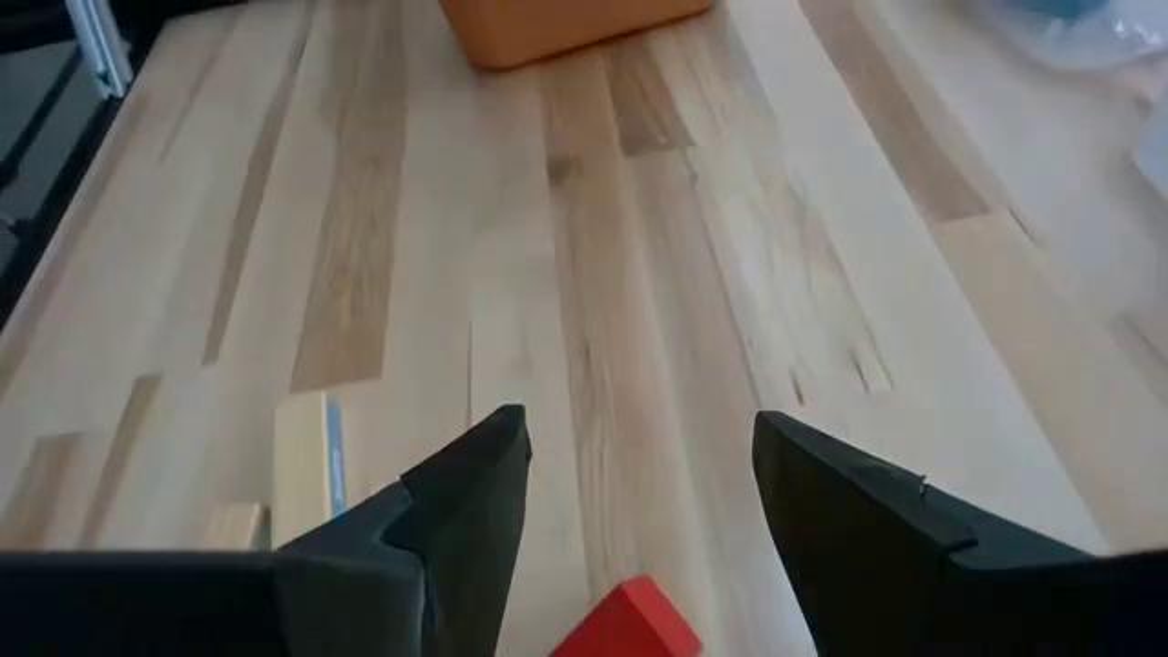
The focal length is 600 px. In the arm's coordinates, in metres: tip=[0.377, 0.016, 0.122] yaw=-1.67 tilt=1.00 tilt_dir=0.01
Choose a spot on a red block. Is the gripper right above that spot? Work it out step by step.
Red block: at (634, 626)
Where the gripper would land: (686, 596)
Gap right in the image ≈ -0.016 m
Gap up in the image ≈ -0.014 m
Image right, in the arm's axes = (cos(yaw), sin(yaw)) = (cos(-1.67), sin(-1.67)) = (-0.099, -0.995)
Image up, in the arm's axes = (-sin(yaw), cos(yaw)) = (0.995, -0.099)
Move = gap right × image right + gap up × image up = -0.016 × (-0.099, -0.995) + (-0.014) × (0.995, -0.099) = (-0.012, 0.017) m
New position = tip + move = (0.377, 0.016) + (-0.012, 0.017) = (0.365, 0.033) m
Distance to move = √((-0.012)² + 0.017²) = 0.021 m
Lined up (within 0.02 m)? 0.021 ≥ 0.02, so no
